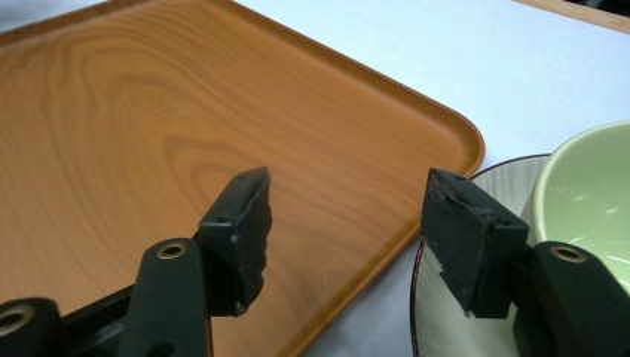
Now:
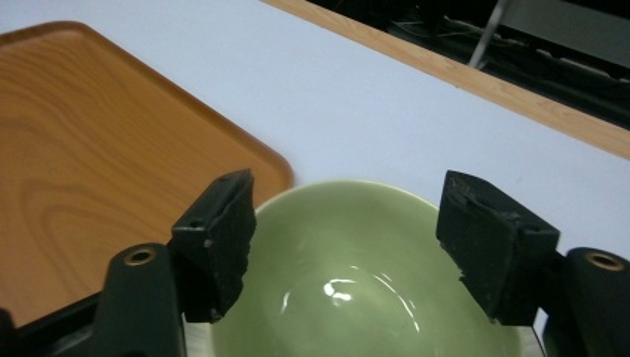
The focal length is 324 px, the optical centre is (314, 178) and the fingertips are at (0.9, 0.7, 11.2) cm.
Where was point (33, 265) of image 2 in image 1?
[192, 227]
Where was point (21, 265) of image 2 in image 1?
[179, 226]
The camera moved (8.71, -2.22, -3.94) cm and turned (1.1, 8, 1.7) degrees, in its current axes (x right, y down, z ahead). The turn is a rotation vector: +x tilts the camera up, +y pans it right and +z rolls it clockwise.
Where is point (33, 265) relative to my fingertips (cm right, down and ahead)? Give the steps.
Match in image 1: (192, 227)
Lens distortion: small
Corrected for the turn = (192, 227) rotated by (-1.1, -8, -1.7) degrees = (138, 241)
Shift in x = 138 - 33 = 105 px
Pixels from centre = 138 - 314 = -176 px
Depth = (focal length * move right - pixels from centre * move ahead) / shift = (324 * 8.71 - (-176) * (-3.94)) / 105 = (2822.04 - 693.44) / 105 = 2128.6 / 105 = 20.3 cm
Right of the camera ≈ -17.8 cm
Down from the camera ≈ 5.5 cm
From the fingertips = (right, down, depth) - fingertips = (-17.8, 5.5, 20.3) - (0.9, 0.7, 11.2) = (-18.7, 4.8, 9.1) cm
Would closing now pinch that exact spot? no
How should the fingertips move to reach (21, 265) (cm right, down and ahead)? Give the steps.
Match in image 1: (179, 226)
Lens distortion: small
Corrected for the turn = (179, 226) rotated by (-1.1, -8, -1.7) degrees = (123, 241)
Shift in x = 123 - 21 = 102 px
Pixels from centre = 123 - 314 = -191 px
Depth = (focal length * move right - pixels from centre * move ahead) / shift = (324 * 8.71 - (-191) * (-3.94)) / 102 = (2822.04 - 752.54) / 102 = 2069.5 / 102 = 20.3 cm
Right of the camera ≈ -18.5 cm
Down from the camera ≈ 5.5 cm
From the fingertips = (right, down, depth) - fingertips = (-18.5, 5.5, 20.3) - (0.9, 0.7, 11.2) = (-19.4, 4.8, 9.1) cm
Would closing now pinch that exact spot? no
